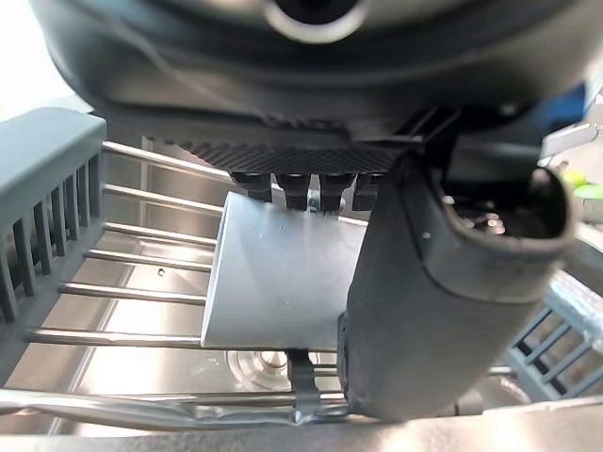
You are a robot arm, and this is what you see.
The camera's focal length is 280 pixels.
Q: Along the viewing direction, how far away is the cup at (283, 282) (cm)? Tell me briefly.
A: Estimated at 11.2 cm.
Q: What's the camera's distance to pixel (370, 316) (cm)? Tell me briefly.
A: Roughly 7.4 cm.
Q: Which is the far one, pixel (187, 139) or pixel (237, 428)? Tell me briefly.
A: Pixel (237, 428) is further away.
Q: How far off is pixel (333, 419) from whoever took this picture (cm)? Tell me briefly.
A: Pixel (333, 419) sits about 9.9 cm away.
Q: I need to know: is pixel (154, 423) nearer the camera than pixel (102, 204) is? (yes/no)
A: yes
